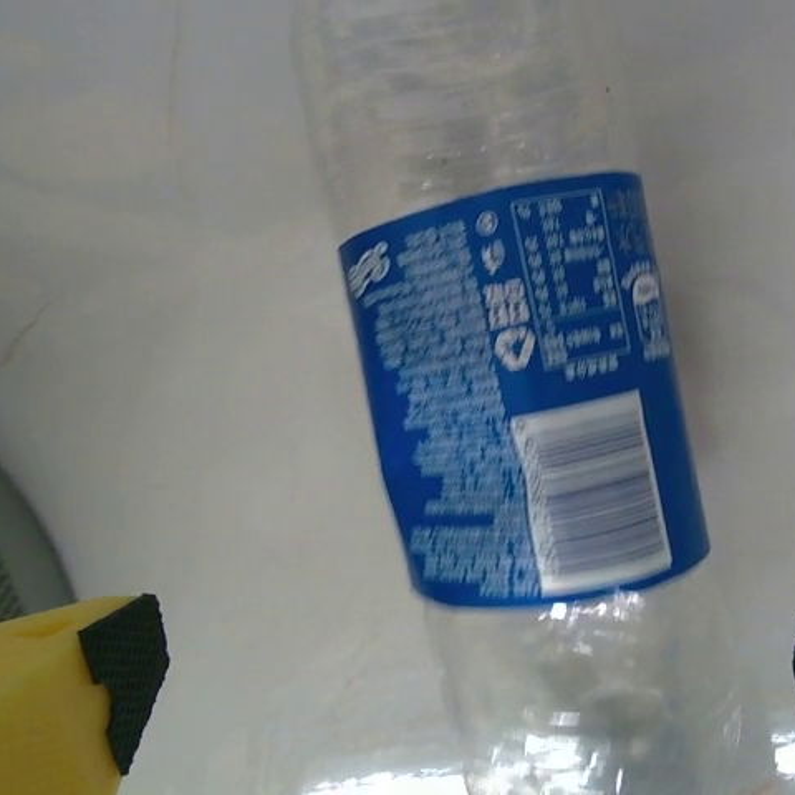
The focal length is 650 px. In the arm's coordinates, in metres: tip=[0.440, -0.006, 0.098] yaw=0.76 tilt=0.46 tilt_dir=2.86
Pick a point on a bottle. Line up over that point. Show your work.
Bottle: at (471, 131)
Where the gripper would land: (513, 570)
Error right in the image ≈ -0.009 m
Error up in the image ≈ 0.080 m
Image right, in the arm's axes = (cos(yaw), sin(yaw)) = (cos(0.76), sin(0.76)) = (0.725, 0.689)
Image up, in the arm's axes = (-sin(yaw), cos(yaw)) = (-0.689, 0.725)
Move = error right * image right + error up * image up = -0.009 * (0.725, 0.689) + 0.080 * (-0.689, 0.725) = (-0.062, 0.052) m
New position = tip + move = (0.440, -0.006) + (-0.062, 0.052) = (0.378, 0.046) m
Distance to move = sqrt((-0.062)^2 + 0.052^2) = 0.081 m
Already lined up (within 0.02 m)? 0.081 >= 0.02, so no
